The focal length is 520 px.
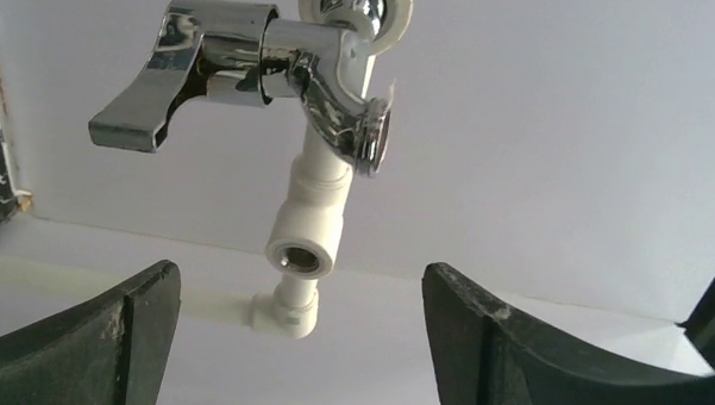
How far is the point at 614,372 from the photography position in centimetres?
6.7

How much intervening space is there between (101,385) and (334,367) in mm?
540

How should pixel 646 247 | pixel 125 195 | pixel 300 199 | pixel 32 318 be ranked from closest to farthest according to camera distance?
pixel 300 199 < pixel 32 318 < pixel 125 195 < pixel 646 247

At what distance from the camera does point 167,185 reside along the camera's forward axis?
680mm

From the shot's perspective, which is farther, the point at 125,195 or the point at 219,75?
the point at 125,195

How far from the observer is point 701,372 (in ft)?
2.429

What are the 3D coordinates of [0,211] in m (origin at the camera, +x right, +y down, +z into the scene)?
(-0.450, 0.011, 0.618)

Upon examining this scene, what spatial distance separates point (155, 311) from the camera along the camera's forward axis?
4.89 inches

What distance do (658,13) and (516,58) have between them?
14.5 cm

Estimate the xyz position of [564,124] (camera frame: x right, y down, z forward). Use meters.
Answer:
(0.244, -0.092, 0.627)

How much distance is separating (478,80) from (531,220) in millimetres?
219

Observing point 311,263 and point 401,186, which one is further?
point 401,186

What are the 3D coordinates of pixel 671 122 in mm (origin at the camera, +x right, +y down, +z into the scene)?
(368, -94, 626)

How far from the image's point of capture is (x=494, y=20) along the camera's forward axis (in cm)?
55.9

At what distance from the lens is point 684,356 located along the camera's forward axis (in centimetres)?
75.6

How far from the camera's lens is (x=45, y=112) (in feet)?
2.026

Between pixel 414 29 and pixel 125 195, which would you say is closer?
pixel 414 29

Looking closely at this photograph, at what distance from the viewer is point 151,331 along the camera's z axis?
0.122 meters

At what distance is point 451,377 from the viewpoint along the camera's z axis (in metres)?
0.116

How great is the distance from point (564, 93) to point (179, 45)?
1.819 feet

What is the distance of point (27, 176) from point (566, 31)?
0.695m

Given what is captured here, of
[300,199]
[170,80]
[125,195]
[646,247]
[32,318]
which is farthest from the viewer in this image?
[646,247]

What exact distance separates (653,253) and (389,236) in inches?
14.55
